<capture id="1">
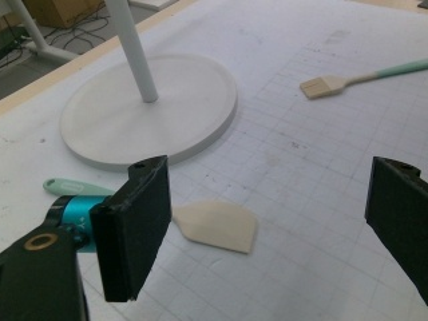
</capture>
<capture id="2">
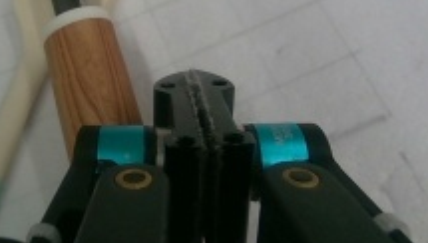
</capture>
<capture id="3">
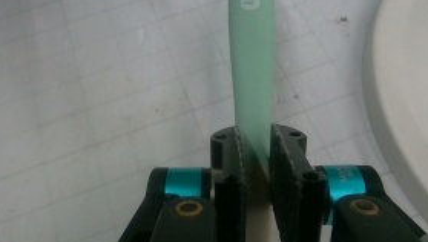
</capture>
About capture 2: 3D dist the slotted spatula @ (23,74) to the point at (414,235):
11.4 centimetres
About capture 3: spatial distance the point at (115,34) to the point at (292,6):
9.5 centimetres
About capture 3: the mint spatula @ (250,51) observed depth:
10.3 centimetres
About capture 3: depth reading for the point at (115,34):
18.1 centimetres
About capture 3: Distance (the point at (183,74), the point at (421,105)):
10.6 centimetres
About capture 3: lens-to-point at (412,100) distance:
13.7 centimetres
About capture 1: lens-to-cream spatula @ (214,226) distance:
24.3 centimetres
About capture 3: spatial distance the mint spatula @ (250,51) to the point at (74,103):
10.0 centimetres
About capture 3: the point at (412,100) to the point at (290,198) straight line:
9.2 centimetres
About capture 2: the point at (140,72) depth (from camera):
12.8 centimetres
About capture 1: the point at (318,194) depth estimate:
25.1 centimetres
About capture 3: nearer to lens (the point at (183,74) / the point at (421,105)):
The point at (421,105)
